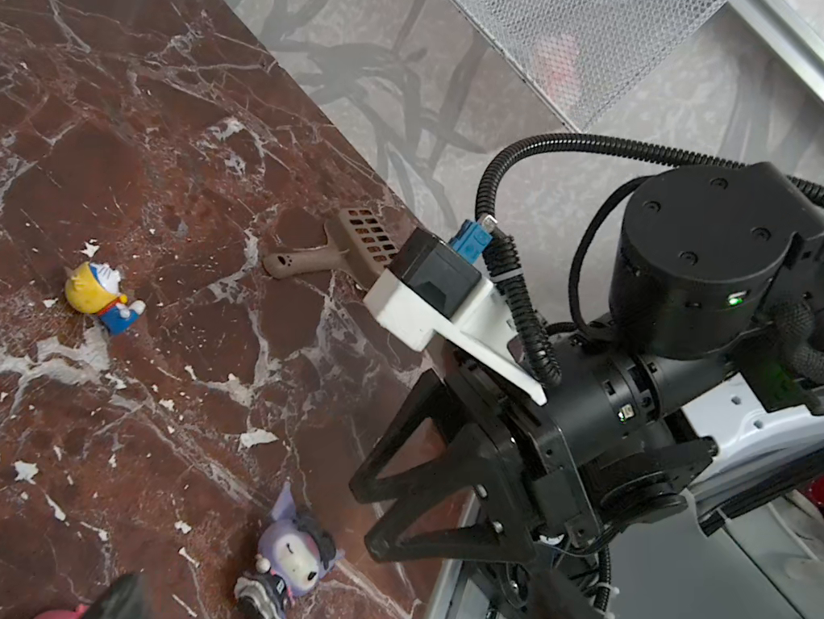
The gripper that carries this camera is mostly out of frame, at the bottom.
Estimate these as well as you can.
find the forward offset of the brown scoop from the fingertips along the approach axis
Measure in cm. 41.7 cm
What's the lateral misalignment of the brown scoop relative to the jaws (cm)? Right 2.6 cm
